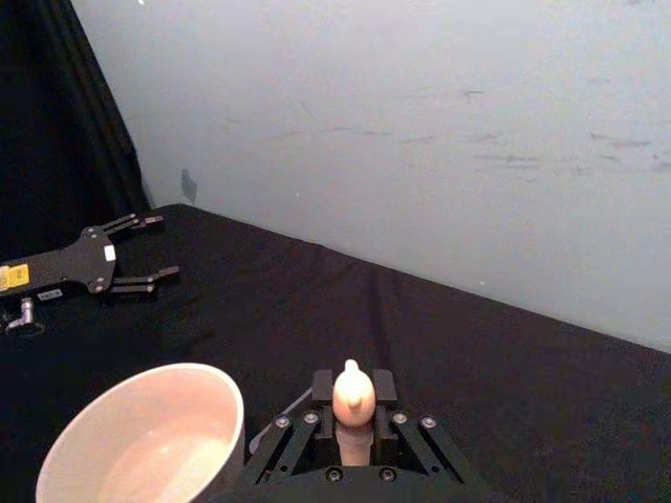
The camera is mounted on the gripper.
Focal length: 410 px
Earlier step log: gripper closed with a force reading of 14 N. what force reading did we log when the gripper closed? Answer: The logged force reading was 14 N.
nearer the camera? the spot at (105, 430) or the spot at (411, 195) Answer: The spot at (105, 430) is nearer.
Work out how far the spot at (352, 391) is from the camera's viewpoint. Answer: The camera is 14.1 centimeters from the spot at (352, 391).
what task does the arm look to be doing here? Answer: Holding or moving a small pale object
What is the distance between the spot at (110, 140) and the spot at (540, 461), measured point to point? Answer: About 96.7 centimeters, straight-line.
Estimate the true distance between the spot at (352, 391) and the spot at (105, 430). Answer: Looks like 25.8 centimeters.
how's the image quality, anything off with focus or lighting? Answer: It's a bit soft and grainy, with the dark cloth losing detail and the pale container looking bright.
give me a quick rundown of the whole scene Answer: A black gripper at the bottom of the frame has a pale, peach-coloured object between its fingers, next to a whitish round container on a black cloth. Another black gripper with a yellow label comes in from the left. Behind the table is a scuffed light grey wall, with a dark curtain at the left.
